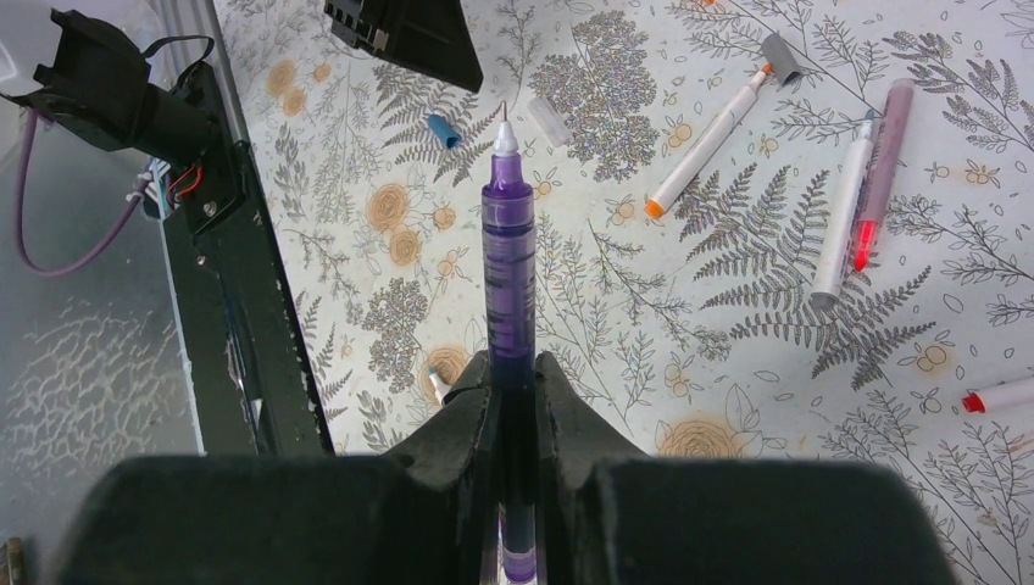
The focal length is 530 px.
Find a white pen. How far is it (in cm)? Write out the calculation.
Position in the image: (860, 152)
Edge pixels: (821, 308), (865, 116)
Span in the image = √((865 - 821)² + (308 - 116)²) = 197 px
Actual span ≈ 10.8 cm
Distance = focal length × actual span / span in the image = 530 × 10.8 / 197 = 29.1 cm
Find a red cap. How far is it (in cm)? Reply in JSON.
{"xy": [971, 402], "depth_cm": 24.1}
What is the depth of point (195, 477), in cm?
3.3
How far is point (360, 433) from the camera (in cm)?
38.4
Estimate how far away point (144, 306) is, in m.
0.522
